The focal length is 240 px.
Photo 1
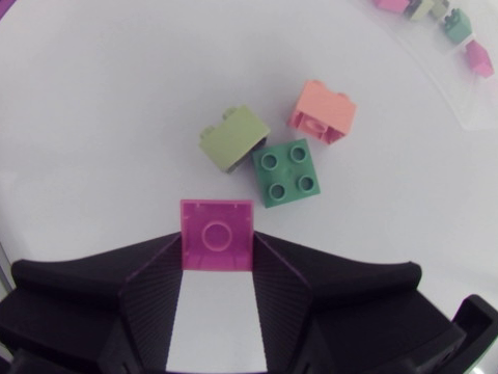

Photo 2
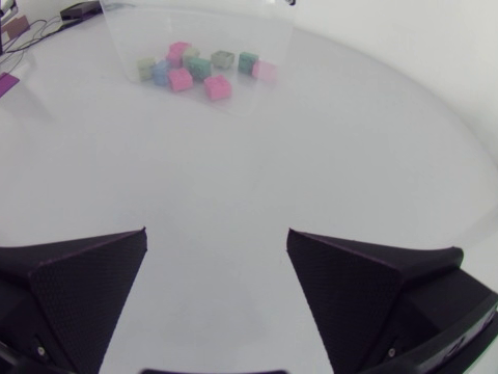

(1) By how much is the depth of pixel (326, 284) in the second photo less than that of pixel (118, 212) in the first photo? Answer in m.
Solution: 0.066
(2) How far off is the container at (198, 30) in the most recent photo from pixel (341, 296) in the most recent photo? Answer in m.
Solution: 0.263
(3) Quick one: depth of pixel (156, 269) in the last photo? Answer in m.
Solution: 0.191
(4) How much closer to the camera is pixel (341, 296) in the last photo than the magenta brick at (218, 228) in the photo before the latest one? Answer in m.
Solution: 0.031
